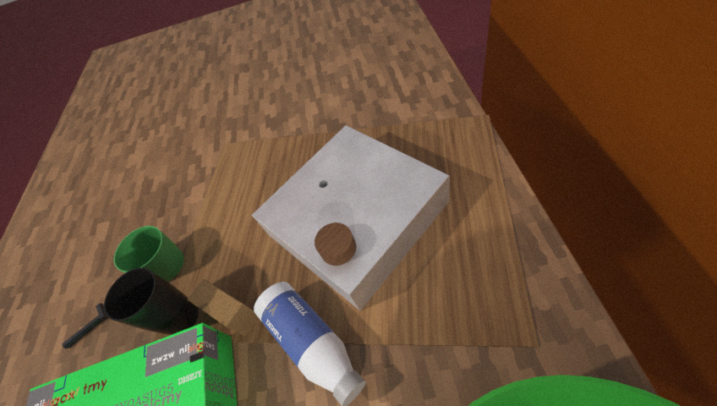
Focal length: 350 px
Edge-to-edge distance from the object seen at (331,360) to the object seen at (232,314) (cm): 1
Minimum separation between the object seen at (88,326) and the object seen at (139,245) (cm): 6
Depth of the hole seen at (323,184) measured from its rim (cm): 1
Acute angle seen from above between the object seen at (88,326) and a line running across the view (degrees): 42
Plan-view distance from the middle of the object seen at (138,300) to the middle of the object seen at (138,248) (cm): 9
